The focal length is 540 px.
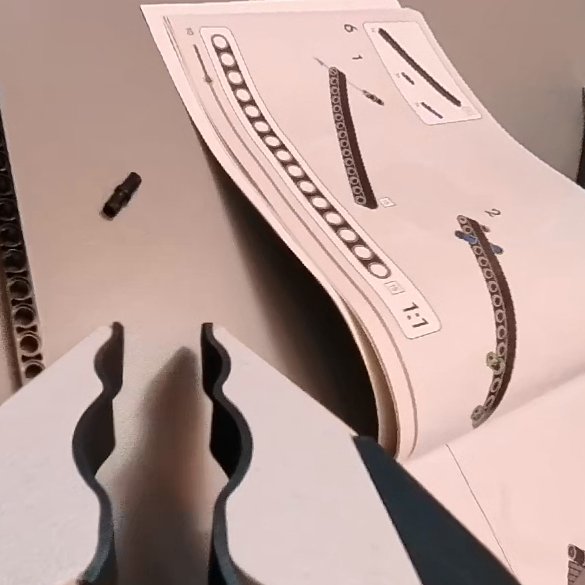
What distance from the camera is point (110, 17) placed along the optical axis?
0.655 feet

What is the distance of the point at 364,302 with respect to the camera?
0.161 metres

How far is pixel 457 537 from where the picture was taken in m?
0.079

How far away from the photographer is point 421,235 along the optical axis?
0.627 feet

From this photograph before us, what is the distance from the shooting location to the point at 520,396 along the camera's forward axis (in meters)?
0.183

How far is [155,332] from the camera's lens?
156 mm

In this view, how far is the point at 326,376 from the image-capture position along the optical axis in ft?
0.585
